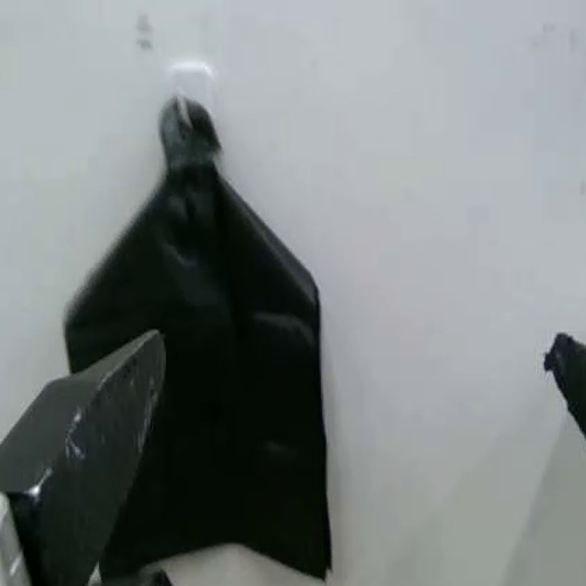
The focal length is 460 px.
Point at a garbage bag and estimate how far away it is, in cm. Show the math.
Pixel: (197, 272)
Endpoints: (67, 348), (318, 335)
Span in the image = sqrt((318 - 67)^2 + (348 - 335)^2) = 251 px
True span: about 28.0 cm
Distance = focal length * true span / span in the image = 460 * 28.0 / 251 = 51.3 cm
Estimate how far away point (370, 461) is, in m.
0.536
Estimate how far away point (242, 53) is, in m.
0.488
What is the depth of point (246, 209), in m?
0.486
